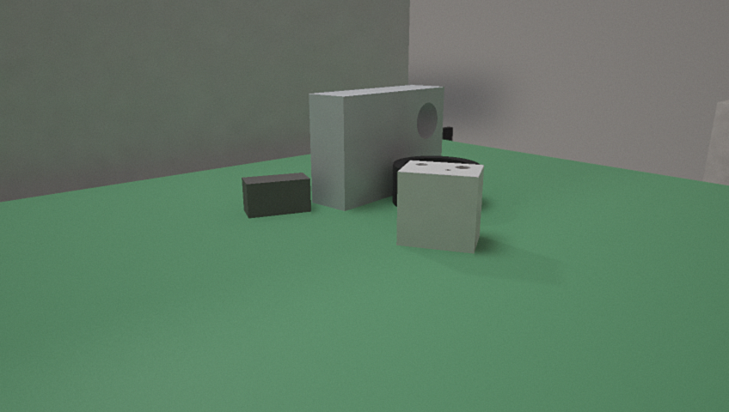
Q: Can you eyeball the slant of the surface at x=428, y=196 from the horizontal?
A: 90°
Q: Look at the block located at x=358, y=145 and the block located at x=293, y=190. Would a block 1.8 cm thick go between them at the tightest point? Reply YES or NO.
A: NO
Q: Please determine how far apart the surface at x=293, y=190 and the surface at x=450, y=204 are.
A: 19.8 cm
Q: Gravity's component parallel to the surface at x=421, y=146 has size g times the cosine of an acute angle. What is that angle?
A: 0°
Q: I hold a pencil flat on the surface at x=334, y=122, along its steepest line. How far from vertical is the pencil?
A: 0°
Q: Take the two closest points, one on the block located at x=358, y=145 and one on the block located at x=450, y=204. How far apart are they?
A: 9.3 cm
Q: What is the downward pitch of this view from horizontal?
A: 17°
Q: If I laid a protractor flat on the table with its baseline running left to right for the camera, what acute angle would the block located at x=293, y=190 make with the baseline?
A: 21°
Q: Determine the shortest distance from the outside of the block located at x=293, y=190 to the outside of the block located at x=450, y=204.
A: 12.4 cm
